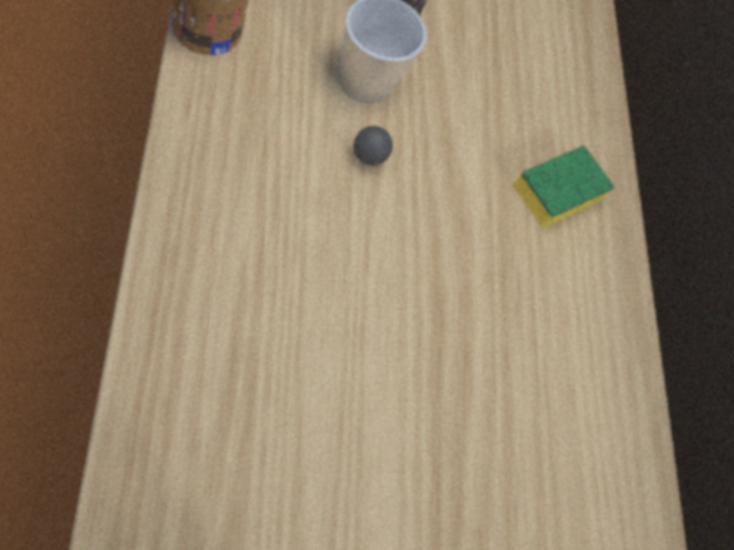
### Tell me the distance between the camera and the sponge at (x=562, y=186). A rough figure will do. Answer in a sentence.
The distance from the camera to the sponge at (x=562, y=186) is 83 cm.

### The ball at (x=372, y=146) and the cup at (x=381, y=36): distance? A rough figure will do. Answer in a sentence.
The distance separating the ball at (x=372, y=146) and the cup at (x=381, y=36) is roughly 14 cm.

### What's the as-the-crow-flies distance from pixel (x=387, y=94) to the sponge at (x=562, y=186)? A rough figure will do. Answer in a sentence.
distance from pixel (x=387, y=94) to the sponge at (x=562, y=186) is roughly 20 cm

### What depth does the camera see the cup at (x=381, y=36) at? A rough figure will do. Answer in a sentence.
The cup at (x=381, y=36) is at a depth of 84 cm.

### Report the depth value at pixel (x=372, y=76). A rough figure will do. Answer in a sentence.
In this image, the depth of pixel (x=372, y=76) is roughly 80 cm.

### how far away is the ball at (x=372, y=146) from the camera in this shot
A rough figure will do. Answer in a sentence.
From the lens, the ball at (x=372, y=146) is about 78 cm away.

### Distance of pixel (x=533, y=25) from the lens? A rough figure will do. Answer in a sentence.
The scene depth at pixel (x=533, y=25) is 96 cm.

